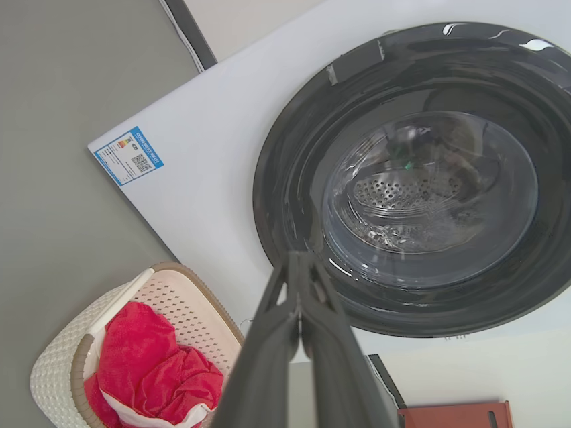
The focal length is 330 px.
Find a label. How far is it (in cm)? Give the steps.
Pixel: (129, 159)
Edge pixels: (116, 139), (139, 176)
Span in the image = sqrt((139 - 116)^2 + (176 - 139)^2) = 44 px
Real span ≈ 7.0 cm
Distance from the camera = focal length * real span / span in the image = 330 * 7.0 / 44 = 52.5 cm
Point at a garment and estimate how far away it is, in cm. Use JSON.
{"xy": [156, 382], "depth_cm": 52.1}
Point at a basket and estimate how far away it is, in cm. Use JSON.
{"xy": [165, 287], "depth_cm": 54.2}
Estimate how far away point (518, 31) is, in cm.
34.9
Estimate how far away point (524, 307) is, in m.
0.538
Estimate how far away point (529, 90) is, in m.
0.373
